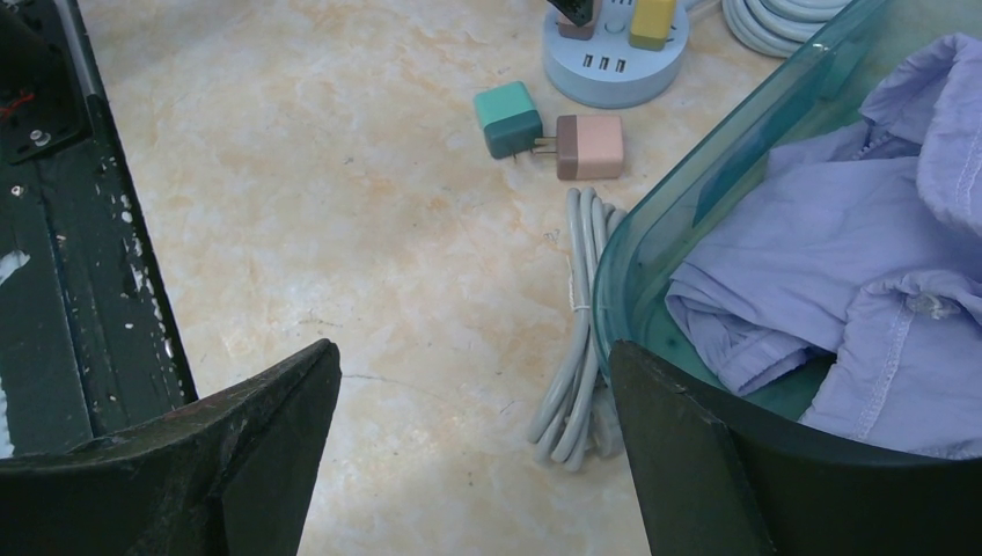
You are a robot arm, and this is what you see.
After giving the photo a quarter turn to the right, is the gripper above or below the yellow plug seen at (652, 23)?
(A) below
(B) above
(B) above
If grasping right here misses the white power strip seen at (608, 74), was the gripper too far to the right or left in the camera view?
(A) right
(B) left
(B) left
